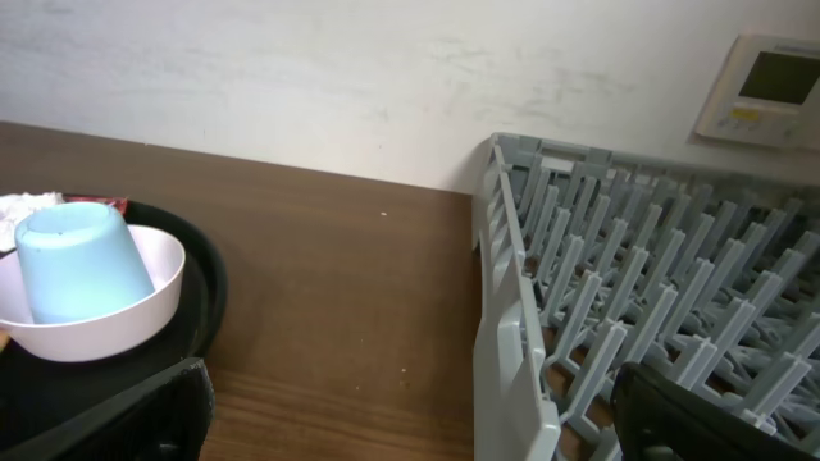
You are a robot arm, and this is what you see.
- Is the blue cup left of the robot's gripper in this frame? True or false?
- true
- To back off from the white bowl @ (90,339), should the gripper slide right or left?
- right
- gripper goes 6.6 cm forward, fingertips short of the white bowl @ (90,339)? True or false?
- true
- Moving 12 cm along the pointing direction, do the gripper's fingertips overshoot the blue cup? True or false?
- false
